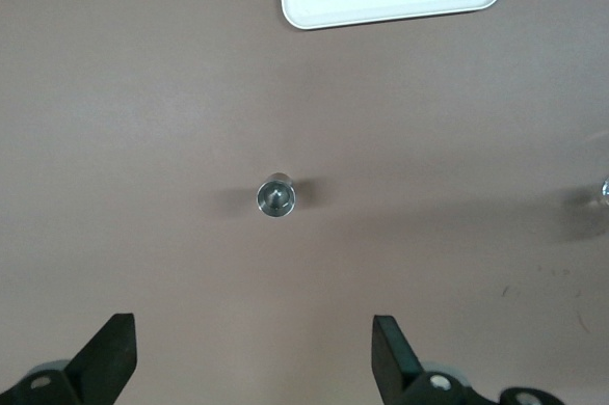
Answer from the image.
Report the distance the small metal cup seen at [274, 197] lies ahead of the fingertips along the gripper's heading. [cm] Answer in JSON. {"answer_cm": 34.0}
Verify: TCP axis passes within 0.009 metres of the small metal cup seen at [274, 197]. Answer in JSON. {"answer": false}
